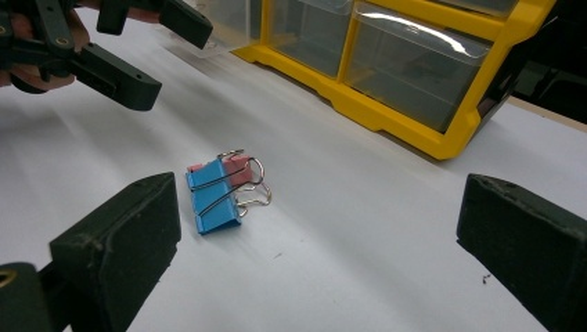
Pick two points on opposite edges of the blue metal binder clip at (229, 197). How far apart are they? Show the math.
True size ≈ 4.8 cm
Edge pixels: (218, 154), (237, 224)
Size in pixels = √((237 - 218)² + (224 - 154)²) = 73 px
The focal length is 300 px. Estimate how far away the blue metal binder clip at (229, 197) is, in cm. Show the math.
Depth = focal length · true size / size in pixels = 300 · 4.8 / 73 = 19.7 cm
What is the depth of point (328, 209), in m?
0.218
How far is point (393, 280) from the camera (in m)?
0.181
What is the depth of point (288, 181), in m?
0.235
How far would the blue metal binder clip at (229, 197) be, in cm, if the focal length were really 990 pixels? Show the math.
Depth = focal length · true size / size in pixels = 990 · 4.8 / 73 = 65.1 cm
